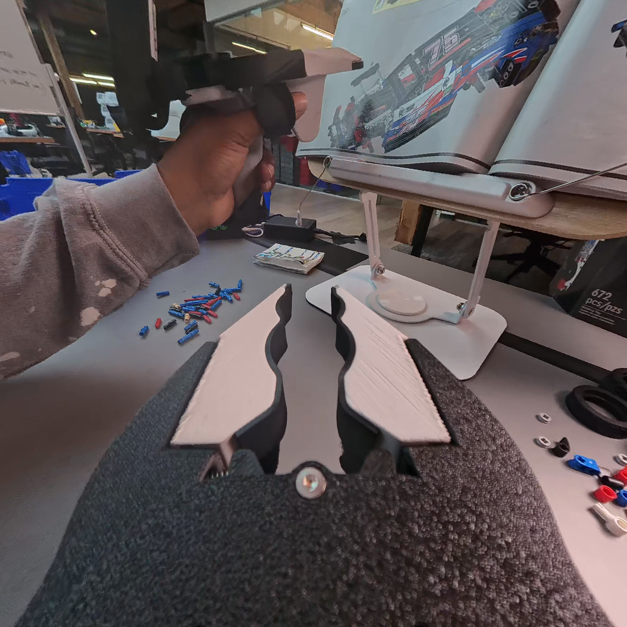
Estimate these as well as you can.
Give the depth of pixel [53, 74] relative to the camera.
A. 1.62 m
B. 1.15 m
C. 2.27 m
A. 1.62 m

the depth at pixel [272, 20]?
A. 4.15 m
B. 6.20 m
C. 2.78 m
A. 4.15 m

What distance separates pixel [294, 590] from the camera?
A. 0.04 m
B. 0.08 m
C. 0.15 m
A. 0.04 m

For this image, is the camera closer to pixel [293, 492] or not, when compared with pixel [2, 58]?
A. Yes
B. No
A. Yes

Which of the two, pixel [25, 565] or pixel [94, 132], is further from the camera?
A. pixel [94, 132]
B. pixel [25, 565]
A. pixel [94, 132]

